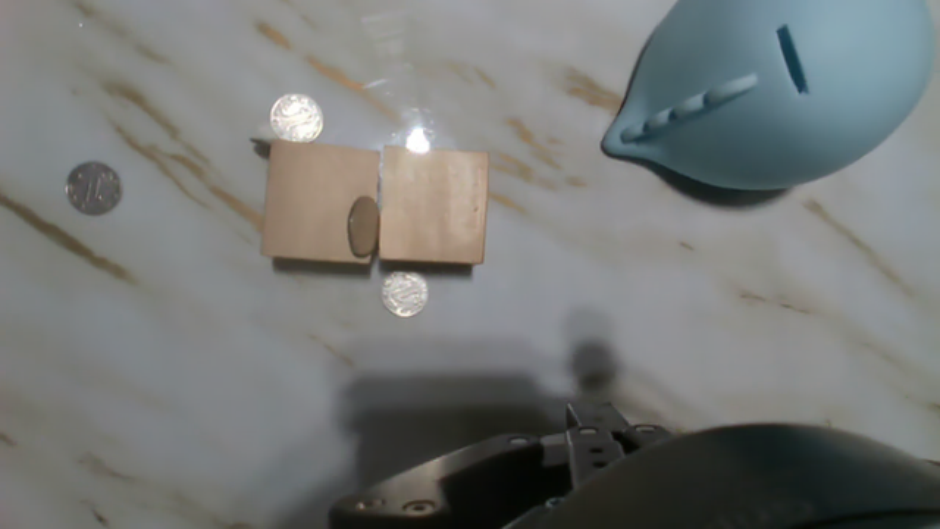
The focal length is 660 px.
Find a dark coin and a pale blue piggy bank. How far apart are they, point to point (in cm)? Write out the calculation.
Dark coin: at (362, 228), depth ≈ 28.3 cm
Pale blue piggy bank: at (764, 88), depth ≈ 26.9 cm
Gap in the image plane ≈ 17.4 cm
Depth gap = 28.3 − 26.9 = 1.4 cm
Straight-line distance = √(gap in the image plane² + depth gap²) = √(17.4² + 1.4²) = 17.5 cm
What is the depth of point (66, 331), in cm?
31.7
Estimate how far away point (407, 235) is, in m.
0.292
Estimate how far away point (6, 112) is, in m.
0.314
